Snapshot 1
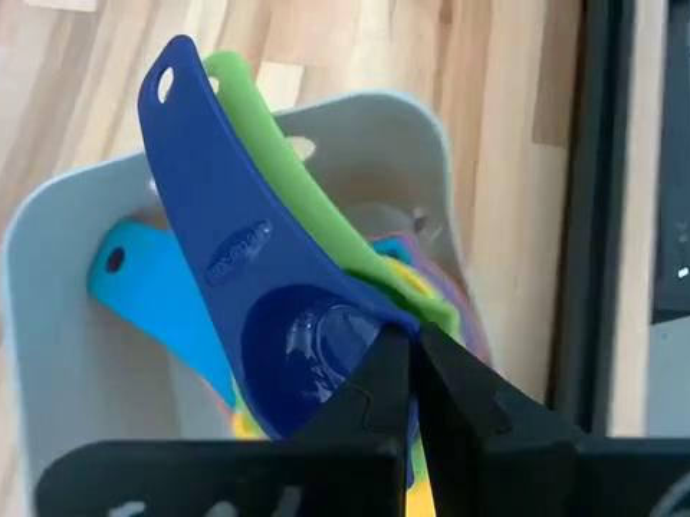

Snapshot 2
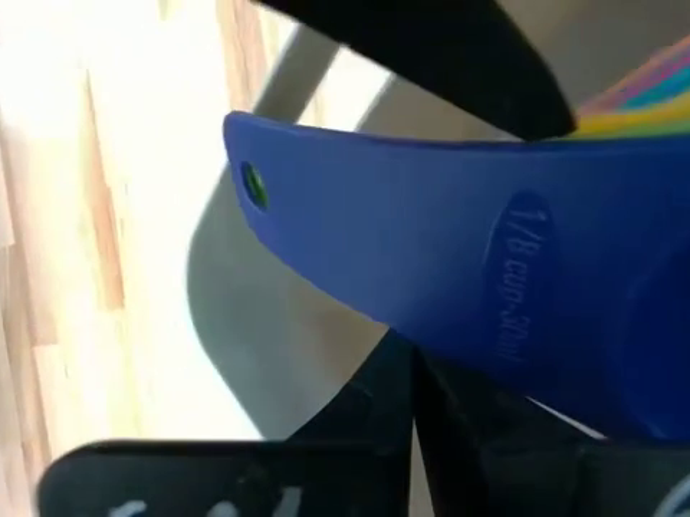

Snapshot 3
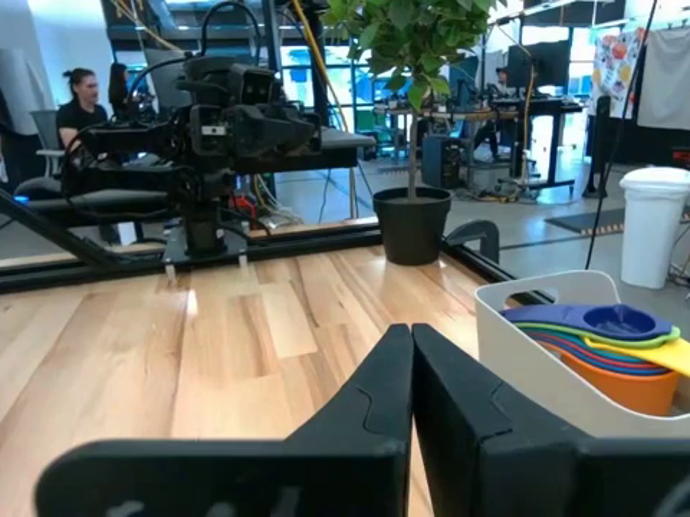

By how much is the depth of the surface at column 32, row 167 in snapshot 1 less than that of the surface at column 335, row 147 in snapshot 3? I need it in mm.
813 mm

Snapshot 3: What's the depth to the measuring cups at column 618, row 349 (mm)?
336 mm

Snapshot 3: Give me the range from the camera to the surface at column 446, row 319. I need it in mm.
542 mm

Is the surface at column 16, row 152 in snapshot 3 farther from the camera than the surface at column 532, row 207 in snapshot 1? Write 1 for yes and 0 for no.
1

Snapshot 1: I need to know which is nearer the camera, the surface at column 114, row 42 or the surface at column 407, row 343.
The surface at column 407, row 343

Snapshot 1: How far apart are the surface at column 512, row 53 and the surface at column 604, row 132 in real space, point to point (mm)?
74 mm

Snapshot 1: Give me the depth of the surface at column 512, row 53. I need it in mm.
251 mm

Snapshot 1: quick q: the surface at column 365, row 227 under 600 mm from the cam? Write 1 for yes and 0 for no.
1

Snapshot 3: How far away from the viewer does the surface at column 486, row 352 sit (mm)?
376 mm

